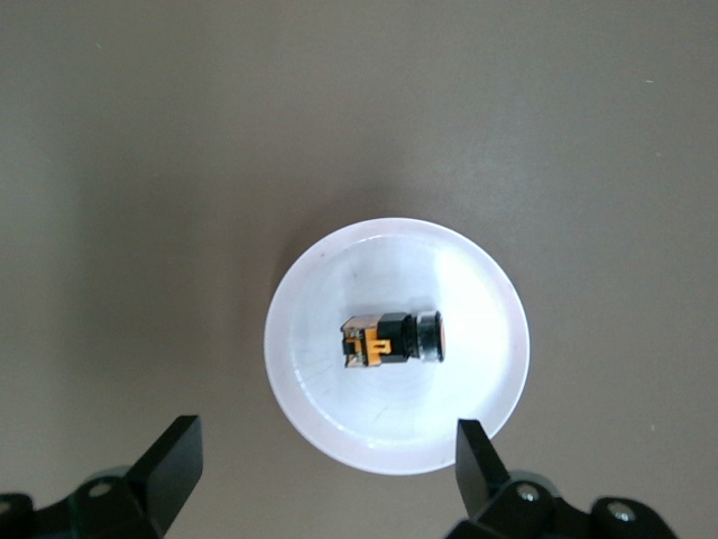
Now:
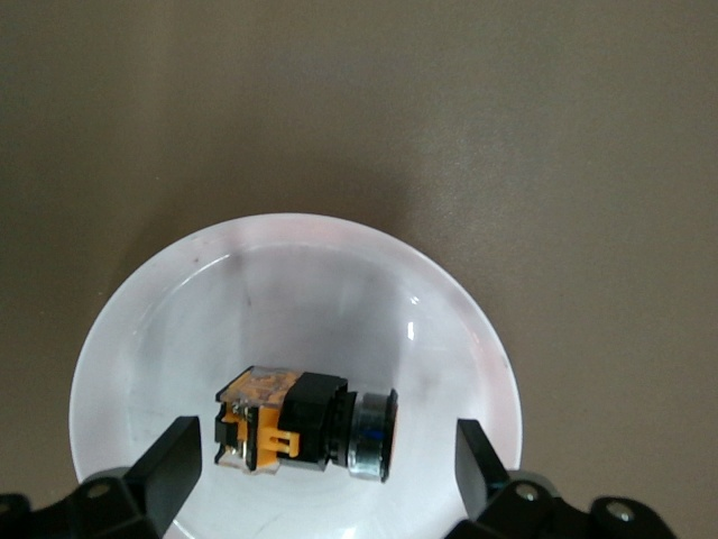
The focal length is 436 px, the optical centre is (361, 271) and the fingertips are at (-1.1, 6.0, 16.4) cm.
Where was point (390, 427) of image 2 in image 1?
[439, 330]
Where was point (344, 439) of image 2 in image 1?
[415, 339]
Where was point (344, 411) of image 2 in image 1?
[412, 325]
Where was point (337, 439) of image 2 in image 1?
[410, 339]
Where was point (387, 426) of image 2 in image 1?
[437, 330]
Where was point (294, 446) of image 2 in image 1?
[388, 347]
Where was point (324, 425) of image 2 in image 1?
[402, 333]
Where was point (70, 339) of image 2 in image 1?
[254, 312]
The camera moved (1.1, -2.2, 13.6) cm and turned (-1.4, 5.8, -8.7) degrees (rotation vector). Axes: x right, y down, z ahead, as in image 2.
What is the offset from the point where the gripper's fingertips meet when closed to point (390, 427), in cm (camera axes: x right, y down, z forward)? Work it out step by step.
In image 1: (439, 330)
Lens distortion: small
With the camera's turn undone = (439, 330) rotated by (1.4, -5.8, 8.7) degrees = (385, 326)
Parallax in y = 326 - 427 = -101 px
Pixels from centre = 326 - 271 = 55 px
Depth = (focal length * move down - pixels from centre * move ahead) / parallax = (436 * (-2.2) - 55 * 13.6) / (-101) = (-959.2 - 748) / (-101) = -1707.2 / (-101) = 16.9 cm
Right of the camera = (x - centre x) * depth / focal length = (390 - 361) * 16.9 / 436 = 1.1 cm
Down from the camera = (y - centre y) * depth / focal length = (427 - 271) * 16.9 / 436 = 6.0 cm
Offset = (right, down, depth) - fingertips = (1.1, 6.0, 16.9) - (-1.1, 6.0, 16.4) = (2.2, 0.0, 0.5) cm
Between the fingers? maybe
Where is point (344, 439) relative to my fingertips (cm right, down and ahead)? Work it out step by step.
In image 1: (415, 339)
Lens distortion: small
With the camera's turn undone = (415, 339) rotated by (1.4, -5.8, 8.7) degrees = (361, 332)
Parallax in y = 332 - 439 = -107 px
Pixels from centre = 332 - 271 = 61 px
Depth = (focal length * move down - pixels from centre * move ahead) / parallax = (436 * (-2.2) - 61 * 13.6) / (-107) = (-959.2 - 829.6) / (-107) = -1788.8 / (-107) = 16.7 cm
Right of the camera = (x - centre x) * depth / focal length = (344 - 361) * 16.7 / 436 = -0.7 cm
Down from the camera = (y - centre y) * depth / focal length = (439 - 271) * 16.7 / 436 = 6.4 cm
Offset = (right, down, depth) - fingertips = (-0.7, 6.4, 16.7) - (-1.1, 6.0, 16.4) = (0.4, 0.4, 0.3) cm
Between the fingers? yes
